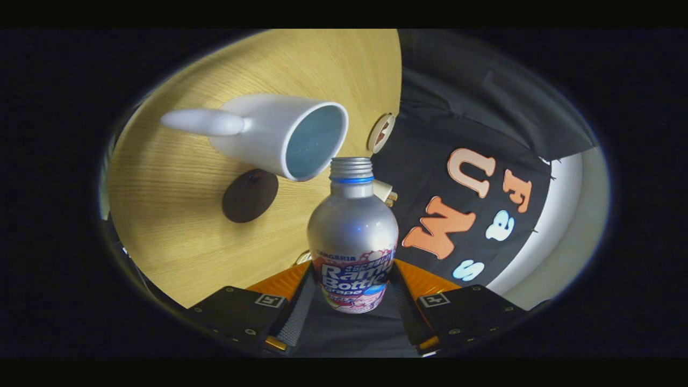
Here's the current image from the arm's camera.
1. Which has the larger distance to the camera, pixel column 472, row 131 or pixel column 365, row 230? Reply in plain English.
I'd go with pixel column 472, row 131.
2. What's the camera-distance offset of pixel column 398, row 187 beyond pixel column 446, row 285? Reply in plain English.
Looks like 68.8 centimeters.
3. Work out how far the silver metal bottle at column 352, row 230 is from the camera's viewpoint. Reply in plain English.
It's about 10.1 centimeters away.
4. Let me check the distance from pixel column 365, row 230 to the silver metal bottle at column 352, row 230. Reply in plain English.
It comes to 0.8 centimeters.
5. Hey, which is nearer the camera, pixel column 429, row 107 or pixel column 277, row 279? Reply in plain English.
Pixel column 277, row 279 is closer to the camera.
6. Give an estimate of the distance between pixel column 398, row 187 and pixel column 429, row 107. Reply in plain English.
About 55.6 centimeters.
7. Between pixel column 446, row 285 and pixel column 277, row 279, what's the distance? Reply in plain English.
Around 11.8 centimeters, point to point.
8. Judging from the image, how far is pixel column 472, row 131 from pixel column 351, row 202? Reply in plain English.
It comes to 99.2 centimeters.
